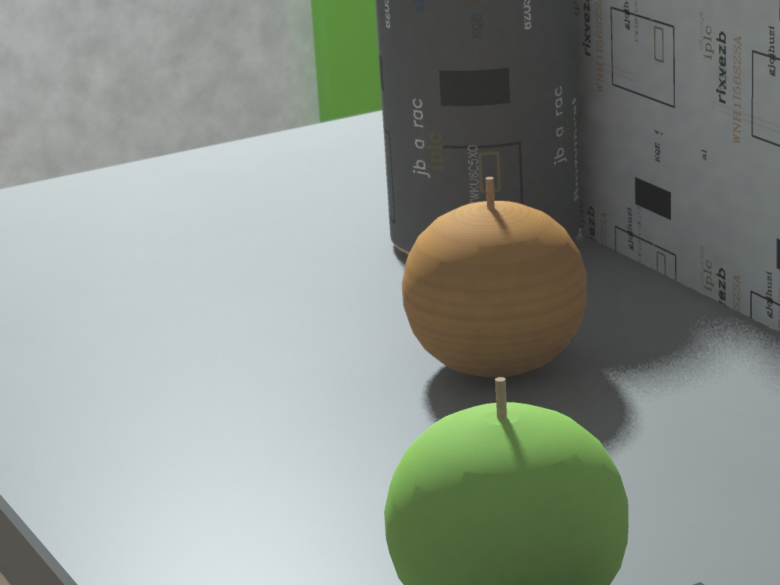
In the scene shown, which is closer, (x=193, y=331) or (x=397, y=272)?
(x=193, y=331)

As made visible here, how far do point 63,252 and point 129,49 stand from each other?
2695 mm

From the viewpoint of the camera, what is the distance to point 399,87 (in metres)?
0.719

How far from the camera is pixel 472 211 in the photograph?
62.6 centimetres

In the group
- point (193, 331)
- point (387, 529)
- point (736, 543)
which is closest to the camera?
point (387, 529)

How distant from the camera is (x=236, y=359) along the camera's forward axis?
26.21 inches

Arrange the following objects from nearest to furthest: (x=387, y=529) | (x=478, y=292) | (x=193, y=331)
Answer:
(x=387, y=529) → (x=478, y=292) → (x=193, y=331)

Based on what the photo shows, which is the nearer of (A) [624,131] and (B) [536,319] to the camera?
(B) [536,319]

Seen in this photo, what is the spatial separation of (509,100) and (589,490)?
269 mm

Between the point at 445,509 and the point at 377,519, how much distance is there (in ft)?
0.302

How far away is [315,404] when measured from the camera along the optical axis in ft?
2.056

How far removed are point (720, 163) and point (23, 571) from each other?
0.272 m

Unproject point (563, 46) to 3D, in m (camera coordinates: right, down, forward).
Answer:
(0.063, -0.090, 0.715)

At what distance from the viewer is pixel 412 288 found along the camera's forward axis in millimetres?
623

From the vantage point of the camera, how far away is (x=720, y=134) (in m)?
0.664

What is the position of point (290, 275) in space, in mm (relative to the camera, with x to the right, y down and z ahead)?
(-38, -6, 740)

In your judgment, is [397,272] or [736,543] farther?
[397,272]

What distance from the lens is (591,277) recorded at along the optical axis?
71.9 cm

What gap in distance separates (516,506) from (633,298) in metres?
0.251

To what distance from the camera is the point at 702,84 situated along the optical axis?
2.189 feet

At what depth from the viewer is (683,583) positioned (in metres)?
0.506

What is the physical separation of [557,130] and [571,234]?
4.4cm

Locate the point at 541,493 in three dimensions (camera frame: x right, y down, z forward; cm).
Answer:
(3.5, 4.7, 45.8)
